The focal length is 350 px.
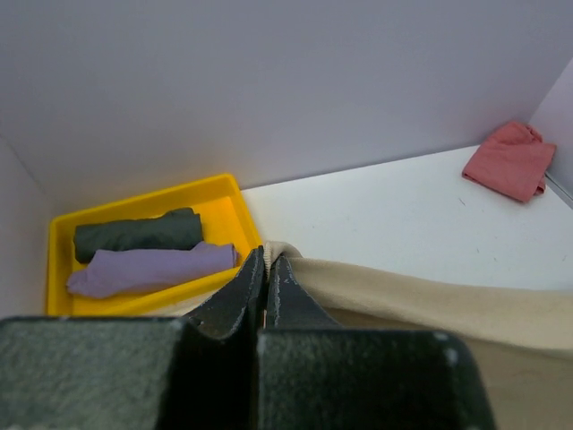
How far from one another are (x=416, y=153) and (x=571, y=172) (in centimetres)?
38.3

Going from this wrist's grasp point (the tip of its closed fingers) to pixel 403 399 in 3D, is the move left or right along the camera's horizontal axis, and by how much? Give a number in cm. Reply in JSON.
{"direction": "right", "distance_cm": 1.6}

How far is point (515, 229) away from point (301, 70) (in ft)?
1.915

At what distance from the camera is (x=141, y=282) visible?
0.633m

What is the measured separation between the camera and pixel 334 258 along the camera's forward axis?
719 millimetres

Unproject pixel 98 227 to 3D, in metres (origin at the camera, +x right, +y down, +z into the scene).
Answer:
(-0.368, 0.021, 0.688)

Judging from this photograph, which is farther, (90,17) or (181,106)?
(181,106)

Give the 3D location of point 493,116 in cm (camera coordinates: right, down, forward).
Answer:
(54.2, -26.1, 90.2)

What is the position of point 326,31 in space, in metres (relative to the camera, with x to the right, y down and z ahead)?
(0.071, -0.319, 0.598)

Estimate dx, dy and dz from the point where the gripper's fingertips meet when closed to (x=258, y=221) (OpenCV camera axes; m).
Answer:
(-0.053, -0.008, 0.624)

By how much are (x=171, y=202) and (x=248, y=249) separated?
20.4cm

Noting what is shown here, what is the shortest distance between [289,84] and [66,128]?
0.401 meters

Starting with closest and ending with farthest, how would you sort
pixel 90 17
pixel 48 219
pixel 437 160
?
pixel 90 17 → pixel 48 219 → pixel 437 160

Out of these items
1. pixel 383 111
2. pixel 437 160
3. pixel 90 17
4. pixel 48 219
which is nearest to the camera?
pixel 90 17

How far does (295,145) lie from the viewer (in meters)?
0.782

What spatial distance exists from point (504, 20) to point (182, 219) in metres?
0.755

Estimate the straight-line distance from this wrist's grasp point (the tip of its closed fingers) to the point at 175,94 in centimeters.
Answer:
54.6

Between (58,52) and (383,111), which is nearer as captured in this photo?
(58,52)

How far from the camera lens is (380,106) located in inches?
30.03

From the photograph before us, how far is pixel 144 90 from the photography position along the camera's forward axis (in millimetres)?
586

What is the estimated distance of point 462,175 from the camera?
87.9 cm

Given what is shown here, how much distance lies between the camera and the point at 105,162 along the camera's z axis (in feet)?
2.204

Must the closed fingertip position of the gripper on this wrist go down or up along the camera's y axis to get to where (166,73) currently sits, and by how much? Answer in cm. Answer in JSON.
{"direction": "up", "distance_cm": 25.5}

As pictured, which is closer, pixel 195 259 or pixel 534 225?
pixel 195 259

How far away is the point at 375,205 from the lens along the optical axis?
2.660 ft

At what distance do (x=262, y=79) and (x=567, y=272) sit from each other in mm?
721

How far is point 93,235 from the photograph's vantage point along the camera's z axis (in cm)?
67.5
